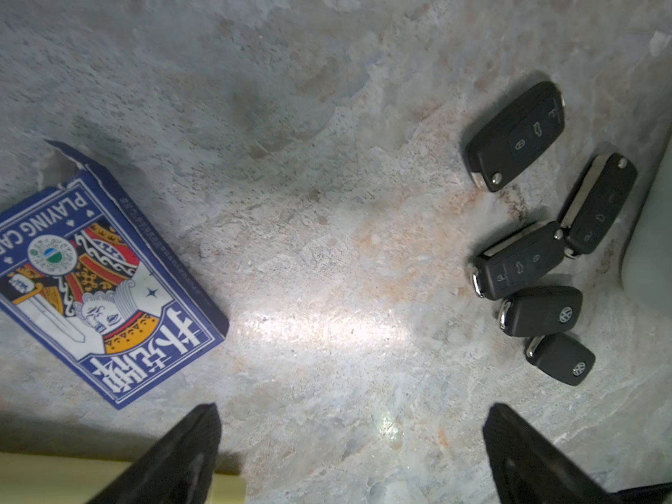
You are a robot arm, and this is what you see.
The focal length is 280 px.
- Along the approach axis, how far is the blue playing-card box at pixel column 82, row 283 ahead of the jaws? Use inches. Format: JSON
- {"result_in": 1.4}
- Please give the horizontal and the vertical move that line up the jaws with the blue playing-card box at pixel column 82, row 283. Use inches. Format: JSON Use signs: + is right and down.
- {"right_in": -4.3, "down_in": -1.0}
